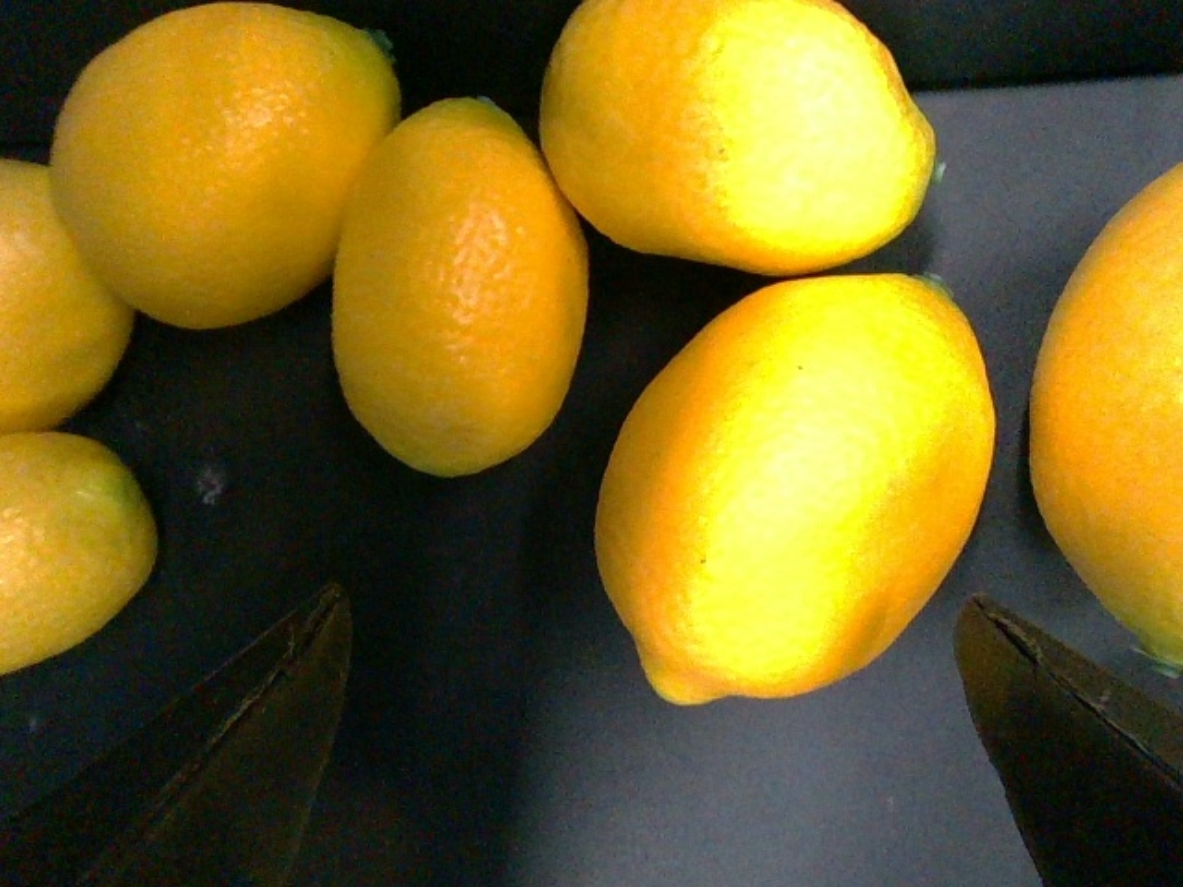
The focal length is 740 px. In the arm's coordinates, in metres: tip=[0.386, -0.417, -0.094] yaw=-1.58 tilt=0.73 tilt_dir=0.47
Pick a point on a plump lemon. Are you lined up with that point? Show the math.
Plump lemon: pixel (793, 483)
Spot straight below the gripper: (689, 605)
Gap right in the picture ≈ 0.017 m
Gap up in the picture ≈ 0.020 m
Picture right, in the arm's axes = (cos(yaw), sin(yaw)) = (cos(-1.58), sin(-1.58)) = (-0.009, -1.000)
Picture up, in the arm's axes = (-sin(yaw), cos(yaw)) = (1.000, -0.009)
Move = gap right × picture right + gap up × picture up = 0.017 × (-0.009, -1.000) + 0.020 × (1.000, -0.009) = (0.020, -0.017) m
New position = tip + move = (0.386, -0.417) + (0.020, -0.017) = (0.406, -0.434) m
Distance to move = √(0.020² + (-0.017)²) = 0.026 m
Lined up (within 0.02 m)? 0.026 ≥ 0.02, so no
